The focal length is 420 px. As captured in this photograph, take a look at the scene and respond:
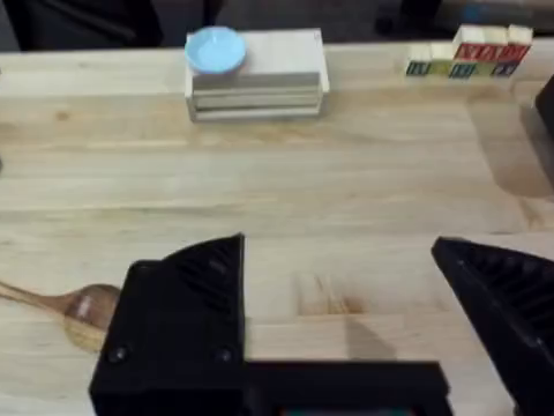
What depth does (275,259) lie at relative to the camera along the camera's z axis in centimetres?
48.8

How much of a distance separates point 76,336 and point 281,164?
12.31 inches

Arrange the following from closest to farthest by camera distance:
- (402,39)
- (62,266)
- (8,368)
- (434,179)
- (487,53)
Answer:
1. (8,368)
2. (62,266)
3. (434,179)
4. (487,53)
5. (402,39)

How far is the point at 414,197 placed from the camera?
21.03 inches

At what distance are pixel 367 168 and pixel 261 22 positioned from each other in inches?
62.50

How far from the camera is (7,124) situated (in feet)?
1.828

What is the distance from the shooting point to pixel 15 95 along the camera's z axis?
58.1 cm

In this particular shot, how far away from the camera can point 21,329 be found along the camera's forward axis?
43.7 centimetres

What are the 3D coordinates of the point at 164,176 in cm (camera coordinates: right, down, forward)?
(-14.5, -4.1, 53.2)

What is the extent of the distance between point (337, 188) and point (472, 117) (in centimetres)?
22.3

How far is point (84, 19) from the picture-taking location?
1.009 m

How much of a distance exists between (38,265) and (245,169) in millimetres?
273

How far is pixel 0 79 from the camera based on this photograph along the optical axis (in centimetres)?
59.3

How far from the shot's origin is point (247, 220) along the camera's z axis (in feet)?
1.671

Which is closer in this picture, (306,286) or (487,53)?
(306,286)

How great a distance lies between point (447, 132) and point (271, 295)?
12.83 inches

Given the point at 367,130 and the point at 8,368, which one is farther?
the point at 367,130

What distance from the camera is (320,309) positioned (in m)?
0.465

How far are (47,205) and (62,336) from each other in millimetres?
167

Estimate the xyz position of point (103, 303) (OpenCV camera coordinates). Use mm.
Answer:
(-189, 103, 443)

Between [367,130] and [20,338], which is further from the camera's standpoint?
[367,130]

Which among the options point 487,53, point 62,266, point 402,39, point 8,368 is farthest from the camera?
point 402,39

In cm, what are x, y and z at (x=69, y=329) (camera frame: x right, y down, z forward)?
(-22.1, 13.0, 43.2)
